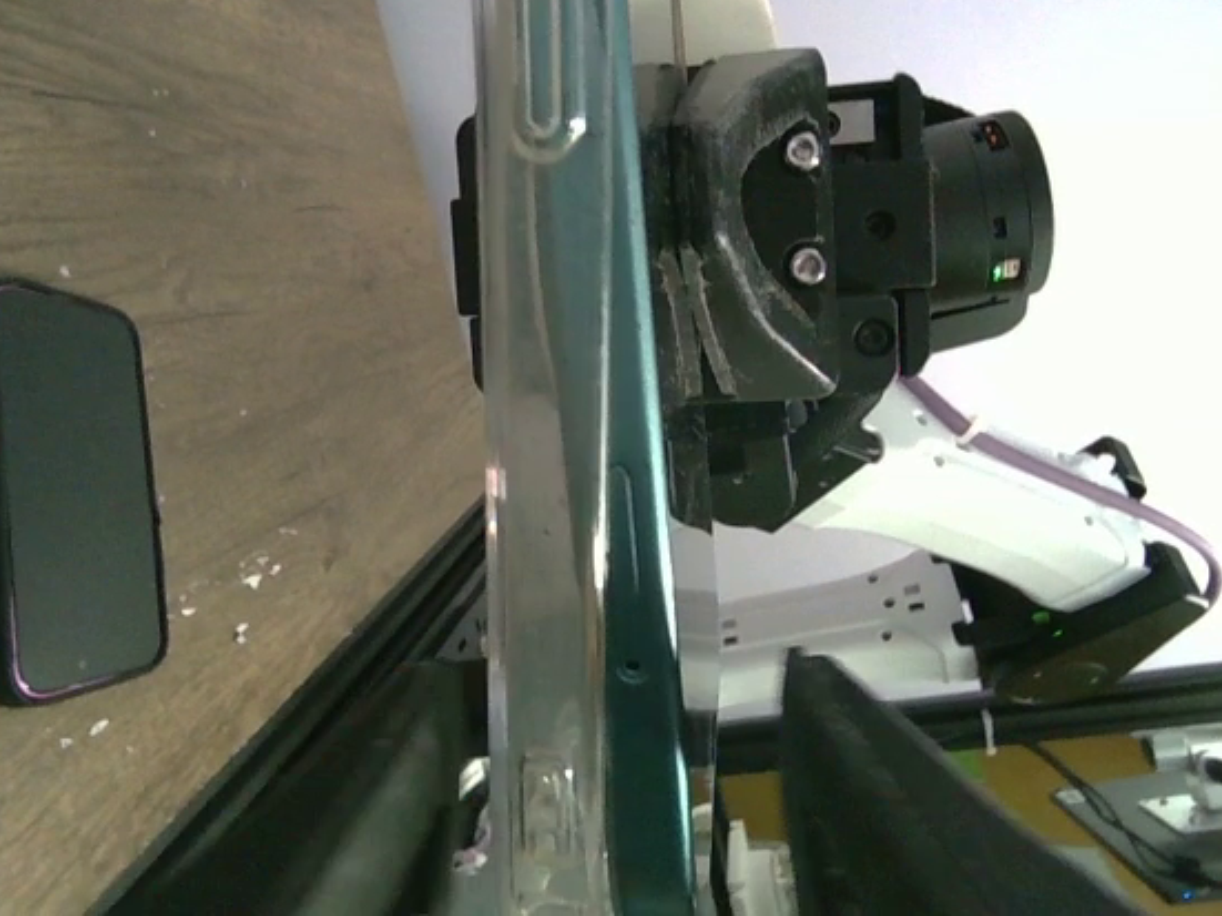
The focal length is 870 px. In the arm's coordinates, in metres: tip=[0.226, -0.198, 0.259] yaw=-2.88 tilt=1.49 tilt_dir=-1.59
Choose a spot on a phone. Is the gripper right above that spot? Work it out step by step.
Phone: at (69, 588)
Spot straight below the gripper: left of the image
Gap right in the image: about 0.105 m
Gap up in the image: about 0.138 m
Image right, in the arm's axes = (cos(yaw), sin(yaw)) = (cos(-2.88), sin(-2.88)) = (-0.966, -0.259)
Image up, in the arm's axes = (-sin(yaw), cos(yaw)) = (0.259, -0.966)
Move = gap right * image right + gap up * image up = 0.105 * (-0.966, -0.259) + 0.138 * (0.259, -0.966) = (-0.066, -0.161) m
Goal = tip + move = (0.226, -0.198) + (-0.066, -0.161) = (0.160, -0.359) m
Distance to move = sqrt((-0.066)^2 + (-0.161)^2) = 0.174 m
Lined up (within 0.02 m)? 0.174 >= 0.02, so no
